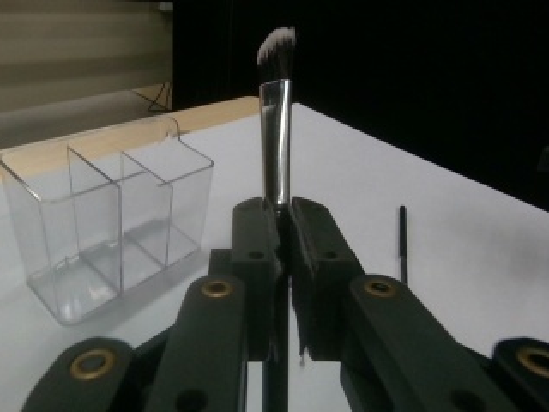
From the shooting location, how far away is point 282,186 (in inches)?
3.43

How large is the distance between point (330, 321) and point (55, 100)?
65.23 inches

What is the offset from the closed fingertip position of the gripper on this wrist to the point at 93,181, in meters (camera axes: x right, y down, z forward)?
(-0.113, -0.022, 0.108)

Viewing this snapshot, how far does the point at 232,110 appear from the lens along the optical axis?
64.8 cm

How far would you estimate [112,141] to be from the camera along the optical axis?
10.07 inches

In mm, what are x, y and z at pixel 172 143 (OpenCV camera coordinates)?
(-81, -50, 288)

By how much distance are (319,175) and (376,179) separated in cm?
8.1

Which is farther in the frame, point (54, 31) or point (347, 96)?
point (54, 31)

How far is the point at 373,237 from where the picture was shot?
1.287 feet

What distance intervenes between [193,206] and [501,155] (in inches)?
36.79

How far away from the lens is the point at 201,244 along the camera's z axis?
32.1 cm

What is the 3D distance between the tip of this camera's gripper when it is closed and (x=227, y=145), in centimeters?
39.0

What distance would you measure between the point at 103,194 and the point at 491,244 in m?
0.41

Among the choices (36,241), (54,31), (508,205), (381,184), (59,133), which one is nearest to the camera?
(36,241)

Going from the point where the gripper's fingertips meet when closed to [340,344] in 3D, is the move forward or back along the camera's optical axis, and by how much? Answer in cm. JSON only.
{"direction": "back", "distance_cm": 3.6}

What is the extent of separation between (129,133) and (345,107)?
1007mm

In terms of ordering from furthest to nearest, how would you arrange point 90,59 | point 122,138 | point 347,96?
point 90,59 > point 347,96 > point 122,138

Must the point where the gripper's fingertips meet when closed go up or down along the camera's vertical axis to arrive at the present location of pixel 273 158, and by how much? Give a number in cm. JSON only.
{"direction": "up", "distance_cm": 1.7}

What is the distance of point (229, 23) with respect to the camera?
1.37m

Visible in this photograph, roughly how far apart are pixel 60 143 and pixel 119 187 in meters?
0.06

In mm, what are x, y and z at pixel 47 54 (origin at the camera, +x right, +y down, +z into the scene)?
(-839, -562, 1292)

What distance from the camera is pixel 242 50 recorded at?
1.39 m

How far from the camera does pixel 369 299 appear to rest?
67mm

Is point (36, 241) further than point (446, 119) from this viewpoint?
No

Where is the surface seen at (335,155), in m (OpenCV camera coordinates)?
(0.085, -0.071, 0.534)

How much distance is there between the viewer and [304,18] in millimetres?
1178

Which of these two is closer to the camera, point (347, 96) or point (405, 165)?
point (405, 165)
